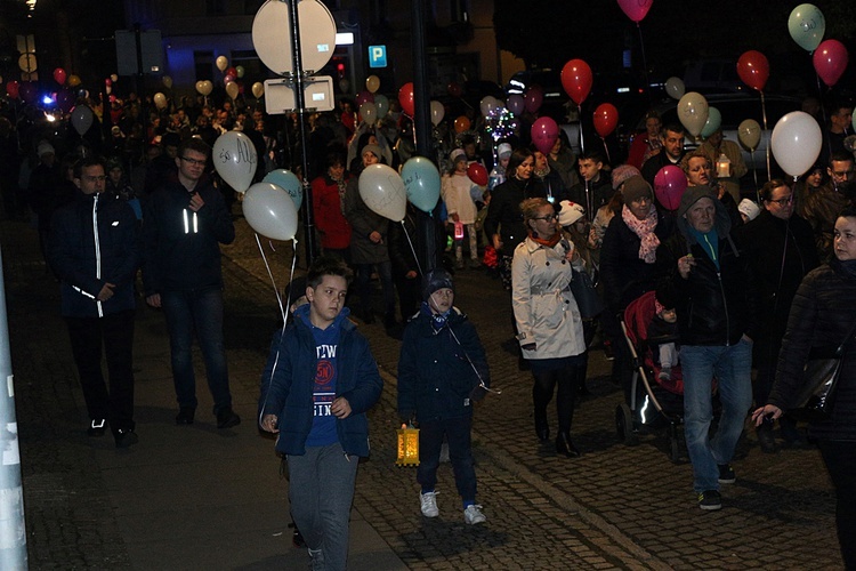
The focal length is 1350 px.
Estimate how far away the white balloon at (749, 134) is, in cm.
1570.3
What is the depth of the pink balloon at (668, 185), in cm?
1031.2
